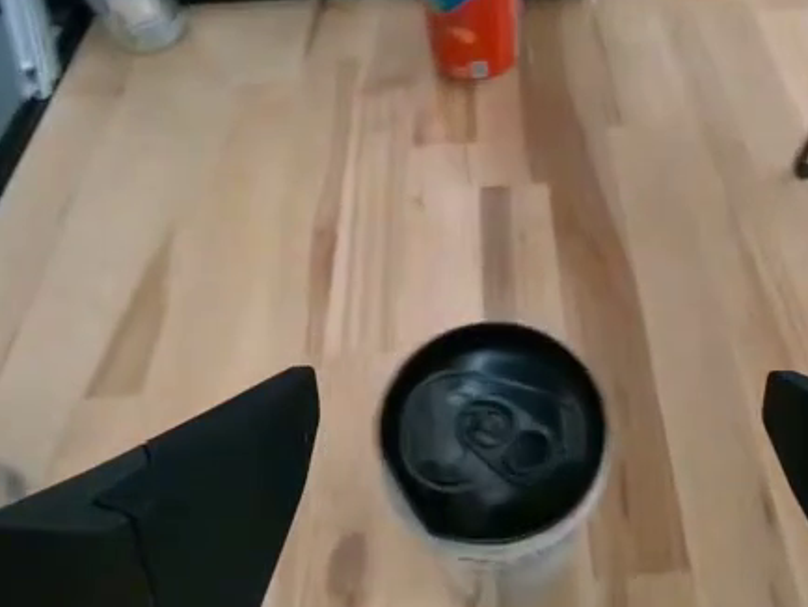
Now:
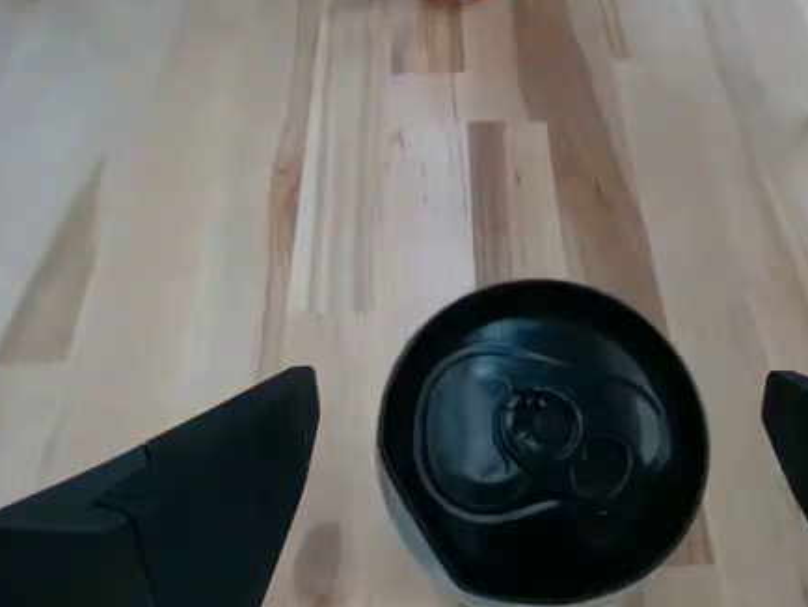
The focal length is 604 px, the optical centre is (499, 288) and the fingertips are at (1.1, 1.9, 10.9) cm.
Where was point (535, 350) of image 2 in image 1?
[488, 373]
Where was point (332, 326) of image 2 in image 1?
[360, 365]
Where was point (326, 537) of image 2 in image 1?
[352, 544]
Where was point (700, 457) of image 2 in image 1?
[600, 443]
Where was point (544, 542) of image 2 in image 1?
[489, 504]
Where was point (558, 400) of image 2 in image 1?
[502, 407]
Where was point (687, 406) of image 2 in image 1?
[595, 411]
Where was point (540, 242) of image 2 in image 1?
[541, 293]
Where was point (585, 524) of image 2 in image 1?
[518, 491]
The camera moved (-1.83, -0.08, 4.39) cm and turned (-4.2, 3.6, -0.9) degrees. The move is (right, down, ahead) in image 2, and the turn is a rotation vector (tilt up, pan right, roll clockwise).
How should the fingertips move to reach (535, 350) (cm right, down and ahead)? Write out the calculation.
In image 1: (488, 373)
Lens distortion: small
Corrected for the turn = (488, 373) rotated by (4.2, -3.6, 0.9) degrees = (449, 328)
Shift in x = 449 - 535 = -86 px
Pixels from centre = 449 - 499 = -50 px
Depth = (focal length · move right - pixels from centre · move ahead) / shift = (604 · (-1.83) - (-50) · 4.39) / (-86) = (-1105.32 - (-219.5)) / (-86) = -885.82 / (-86) = 10.3 cm
Right of the camera = (x - centre x) · depth / focal length = (535 - 499) · 10.3 / 604 = 0.6 cm
Down from the camera = (y - centre y) · depth / focal length = (350 - 288) · 10.3 / 604 = 1.1 cm
From the fingertips = (right, down, depth) - fingertips = (0.6, 1.1, 10.3) - (1.1, 1.9, 10.9) = (-0.5, -0.8, -0.6) cm
Is that point where the fingertips would close? yes
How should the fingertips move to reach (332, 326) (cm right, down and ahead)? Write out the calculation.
In image 1: (360, 365)
Lens distortion: small
Corrected for the turn = (360, 365) rotated by (4.2, -3.6, 0.9) degrees = (320, 319)
Shift in x = 320 - 332 = -12 px
Pixels from centre = 320 - 499 = -179 px
Depth = (focal length · move right - pixels from centre · move ahead) / shift = (604 · (-1.83) - (-179) · 4.39) / (-12) = (-1105.32 - (-785.81)) / (-12) = -319.51 / (-12) = 26.6 cm
Right of the camera = (x - centre x) · depth / focal length = (332 - 499) · 26.6 / 604 = -7.4 cm
Down from the camera = (y - centre y) · depth / focal length = (326 - 288) · 26.6 / 604 = 1.7 cm
From the fingertips = (right, down, depth) - fingertips = (-7.4, 1.7, 26.6) - (1.1, 1.9, 10.9) = (-8.5, -0.2, 15.7) cm
Is that point where the fingertips would close? no
